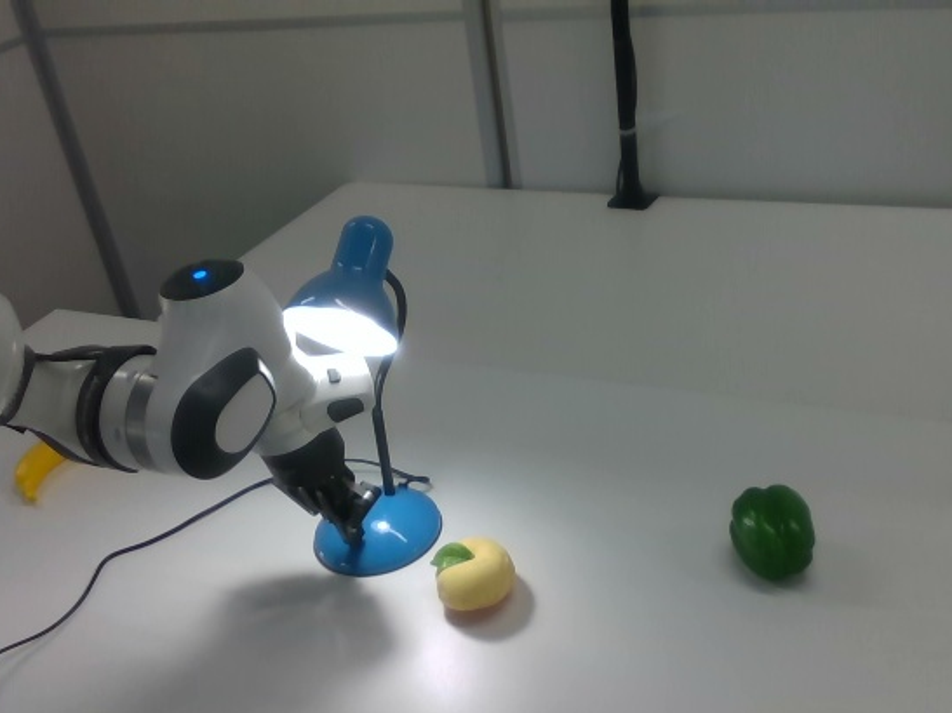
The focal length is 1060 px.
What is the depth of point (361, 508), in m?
1.01
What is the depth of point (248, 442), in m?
0.85
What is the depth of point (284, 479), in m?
0.98
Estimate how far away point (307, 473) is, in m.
0.98
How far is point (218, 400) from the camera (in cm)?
81.8
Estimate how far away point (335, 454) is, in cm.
98.9
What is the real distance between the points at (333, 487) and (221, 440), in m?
0.20
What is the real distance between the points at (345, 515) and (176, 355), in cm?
29.5
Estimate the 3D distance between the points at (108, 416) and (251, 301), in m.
0.14
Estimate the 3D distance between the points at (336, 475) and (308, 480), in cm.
2.8
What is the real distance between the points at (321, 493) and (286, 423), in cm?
11.4
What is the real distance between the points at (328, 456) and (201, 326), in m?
0.20
